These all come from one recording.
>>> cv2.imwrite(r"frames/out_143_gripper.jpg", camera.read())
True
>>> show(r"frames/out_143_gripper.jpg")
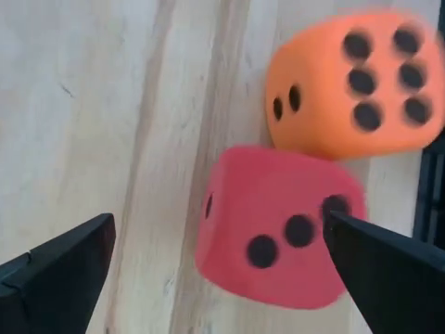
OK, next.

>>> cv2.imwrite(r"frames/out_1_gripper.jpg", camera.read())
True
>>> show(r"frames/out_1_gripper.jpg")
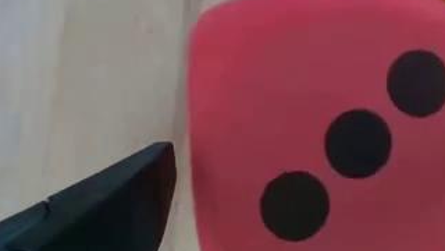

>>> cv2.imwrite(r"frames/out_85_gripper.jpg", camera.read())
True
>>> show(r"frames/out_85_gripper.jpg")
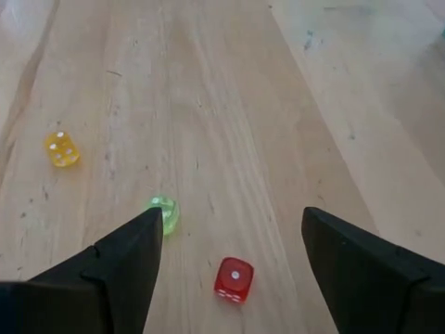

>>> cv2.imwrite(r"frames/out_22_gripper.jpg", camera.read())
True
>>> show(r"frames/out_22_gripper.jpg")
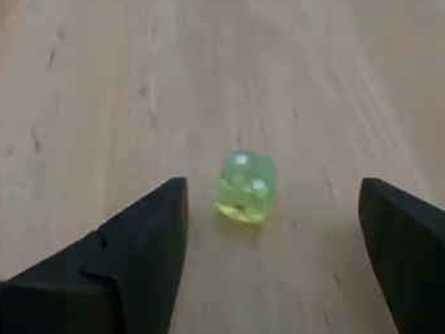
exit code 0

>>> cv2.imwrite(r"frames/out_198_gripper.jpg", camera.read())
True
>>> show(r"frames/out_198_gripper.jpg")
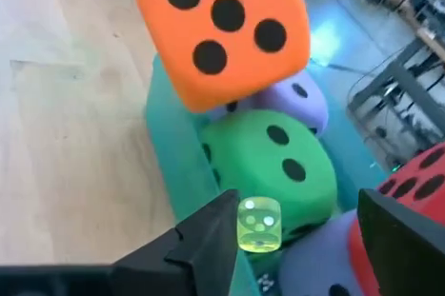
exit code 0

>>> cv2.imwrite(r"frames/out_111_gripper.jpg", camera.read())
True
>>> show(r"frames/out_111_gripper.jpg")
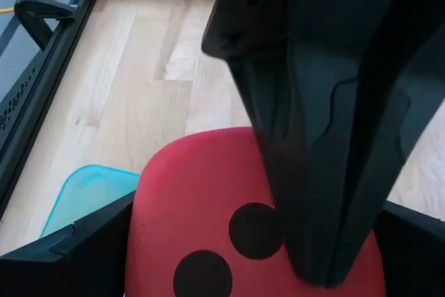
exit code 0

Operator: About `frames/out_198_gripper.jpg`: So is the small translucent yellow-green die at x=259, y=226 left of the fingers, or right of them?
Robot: left
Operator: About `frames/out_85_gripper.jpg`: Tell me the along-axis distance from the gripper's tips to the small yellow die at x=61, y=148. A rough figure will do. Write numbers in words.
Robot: five centimetres
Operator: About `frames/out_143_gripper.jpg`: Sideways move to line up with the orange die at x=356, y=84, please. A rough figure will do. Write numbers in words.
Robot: right: eight centimetres
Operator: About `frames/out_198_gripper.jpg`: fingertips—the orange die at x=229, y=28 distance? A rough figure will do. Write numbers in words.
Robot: nine centimetres
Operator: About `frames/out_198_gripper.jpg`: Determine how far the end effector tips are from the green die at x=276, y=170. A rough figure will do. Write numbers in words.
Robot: seven centimetres
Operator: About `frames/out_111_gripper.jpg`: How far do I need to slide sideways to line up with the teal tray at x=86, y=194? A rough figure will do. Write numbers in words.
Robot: left: fourteen centimetres
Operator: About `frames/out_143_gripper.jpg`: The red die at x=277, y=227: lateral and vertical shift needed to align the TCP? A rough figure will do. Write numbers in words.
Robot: right: three centimetres; down: two centimetres
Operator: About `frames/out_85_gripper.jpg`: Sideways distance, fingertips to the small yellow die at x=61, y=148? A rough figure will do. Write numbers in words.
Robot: left: eight centimetres
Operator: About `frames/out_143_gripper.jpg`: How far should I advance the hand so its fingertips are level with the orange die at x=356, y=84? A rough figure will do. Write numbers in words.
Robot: seven centimetres
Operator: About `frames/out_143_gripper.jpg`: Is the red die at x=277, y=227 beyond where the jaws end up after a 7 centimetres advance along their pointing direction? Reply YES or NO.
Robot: NO
